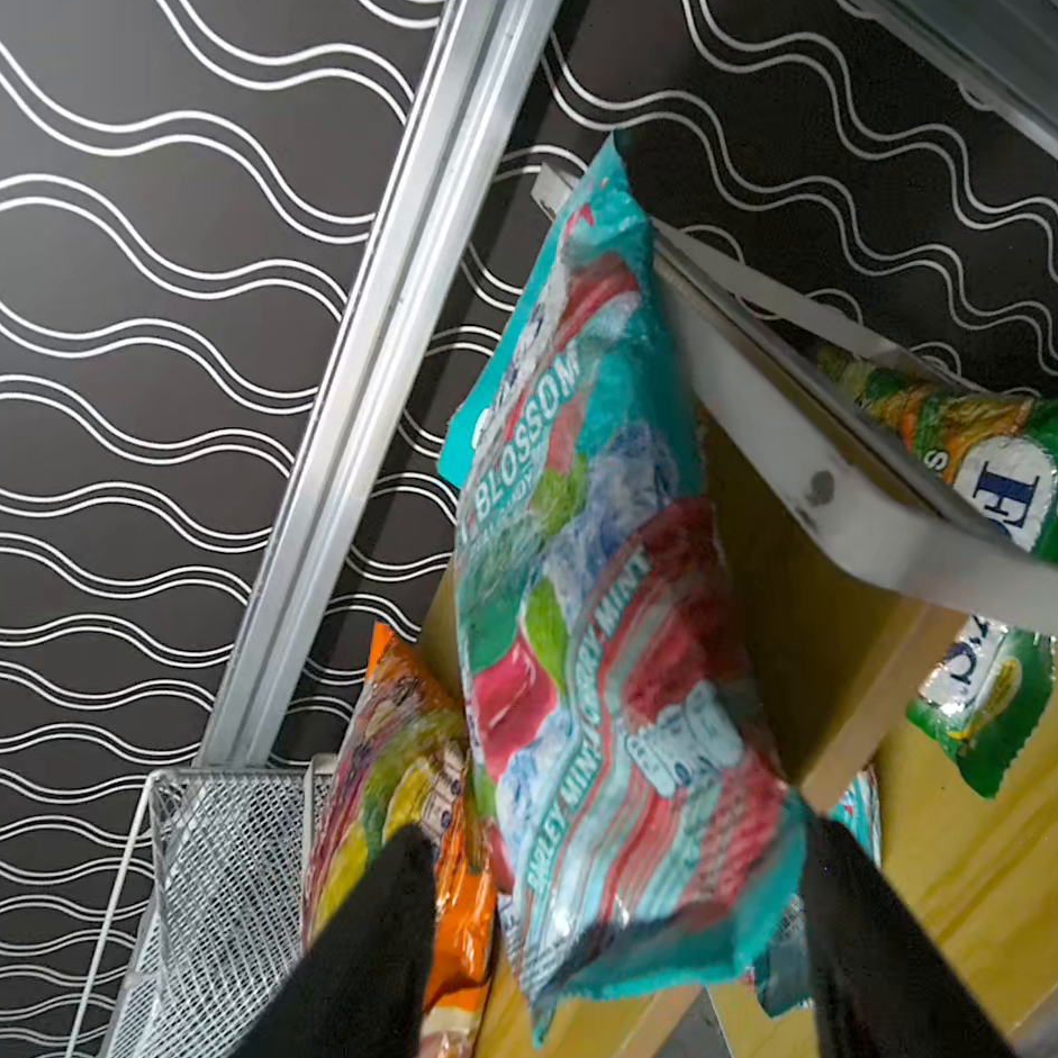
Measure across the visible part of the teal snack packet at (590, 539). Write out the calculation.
Actual size ≈ 14.5 cm
Endpoints: (538, 269), (678, 986)
Size in pixels = √((678 - 538)² + (986 - 269)²) = 731 px
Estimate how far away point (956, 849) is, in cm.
28.5
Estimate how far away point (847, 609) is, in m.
0.131
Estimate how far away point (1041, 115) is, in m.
0.324
